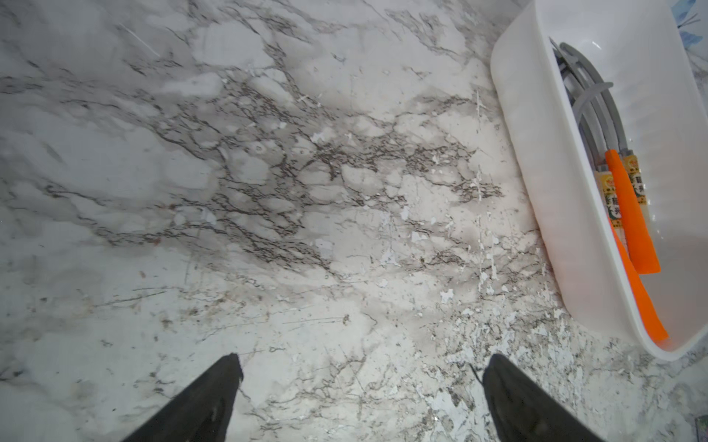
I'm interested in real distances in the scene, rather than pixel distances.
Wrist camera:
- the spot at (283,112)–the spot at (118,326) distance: 182 millimeters.
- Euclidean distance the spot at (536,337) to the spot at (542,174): 162 millimeters.
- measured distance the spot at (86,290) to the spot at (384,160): 233 millimeters.
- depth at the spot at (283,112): 208 millimeters.
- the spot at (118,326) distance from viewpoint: 159 millimeters.
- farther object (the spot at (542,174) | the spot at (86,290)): The spot at (542,174).
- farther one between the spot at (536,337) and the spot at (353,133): The spot at (536,337).
